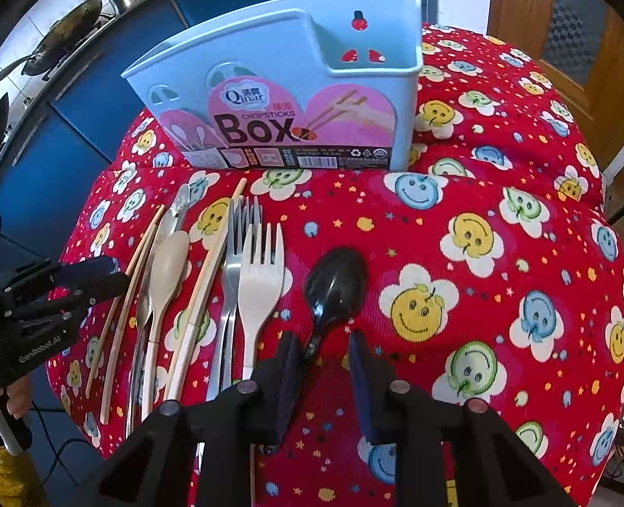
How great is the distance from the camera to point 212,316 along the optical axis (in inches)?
5.69

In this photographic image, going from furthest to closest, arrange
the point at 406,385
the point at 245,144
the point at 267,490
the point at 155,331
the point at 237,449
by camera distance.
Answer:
the point at 245,144 → the point at 155,331 → the point at 267,490 → the point at 406,385 → the point at 237,449

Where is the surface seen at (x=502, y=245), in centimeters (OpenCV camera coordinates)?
(10.8, -0.7, 12.0)

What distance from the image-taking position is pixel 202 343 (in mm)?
139

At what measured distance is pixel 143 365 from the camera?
0.468 feet

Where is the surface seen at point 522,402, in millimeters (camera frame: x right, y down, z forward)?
(108, 74, 84)

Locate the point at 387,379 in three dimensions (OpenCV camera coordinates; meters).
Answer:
(0.026, 0.042, 0.078)

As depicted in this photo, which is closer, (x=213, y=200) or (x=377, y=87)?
(x=377, y=87)

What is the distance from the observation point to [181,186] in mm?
196

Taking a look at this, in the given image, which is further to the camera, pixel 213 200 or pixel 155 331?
pixel 213 200

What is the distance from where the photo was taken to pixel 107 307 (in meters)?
0.173

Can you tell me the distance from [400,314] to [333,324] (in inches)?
1.31

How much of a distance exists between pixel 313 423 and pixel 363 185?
0.136 meters

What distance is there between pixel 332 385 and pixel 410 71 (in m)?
0.157

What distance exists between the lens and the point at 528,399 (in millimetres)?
84

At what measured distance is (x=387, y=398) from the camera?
2.69 inches

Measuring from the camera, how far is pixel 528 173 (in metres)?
0.146

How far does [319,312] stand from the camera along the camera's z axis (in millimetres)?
119

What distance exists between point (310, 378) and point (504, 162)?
8.09 inches

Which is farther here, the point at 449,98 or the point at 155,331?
the point at 449,98

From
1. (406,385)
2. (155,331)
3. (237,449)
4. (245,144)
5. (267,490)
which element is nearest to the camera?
(237,449)

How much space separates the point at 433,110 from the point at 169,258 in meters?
0.226

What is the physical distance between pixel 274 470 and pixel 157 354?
0.105 metres
